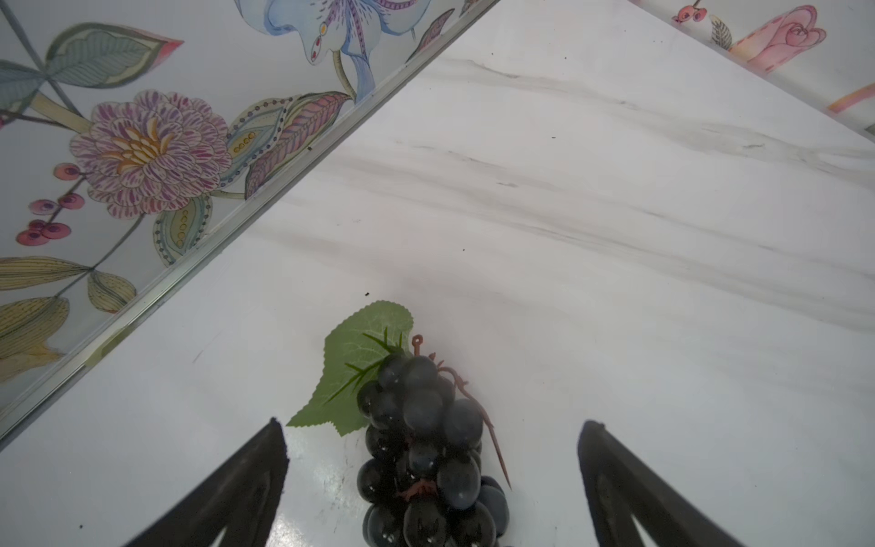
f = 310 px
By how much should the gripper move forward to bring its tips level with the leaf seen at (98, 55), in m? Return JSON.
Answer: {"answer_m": 0.128}
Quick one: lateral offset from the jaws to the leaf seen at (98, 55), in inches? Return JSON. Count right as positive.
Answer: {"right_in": -6.9}
